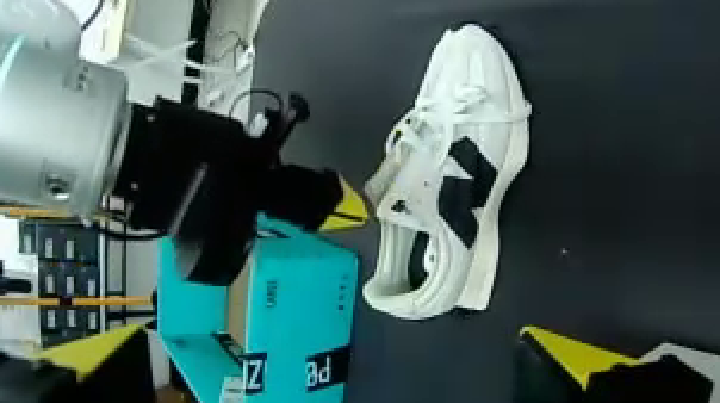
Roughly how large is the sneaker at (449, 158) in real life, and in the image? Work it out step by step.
Real span ≈ 28.0 cm
Endpoints: (408, 317), (483, 29)
Span in the image = √((483 − 408)² + (317 − 29)²) = 298 px
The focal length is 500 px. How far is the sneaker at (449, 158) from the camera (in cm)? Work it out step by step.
Distance from the camera = focal length × real span ÷ span in the image = 500 × 28.0 ÷ 298 = 47.0 cm
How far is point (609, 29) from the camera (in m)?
0.38
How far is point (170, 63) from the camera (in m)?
3.30
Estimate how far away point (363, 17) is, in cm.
68.0
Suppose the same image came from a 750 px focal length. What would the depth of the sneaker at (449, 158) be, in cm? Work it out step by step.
Distance from the camera = focal length × real span ÷ span in the image = 750 × 28.0 ÷ 298 = 70.5 cm
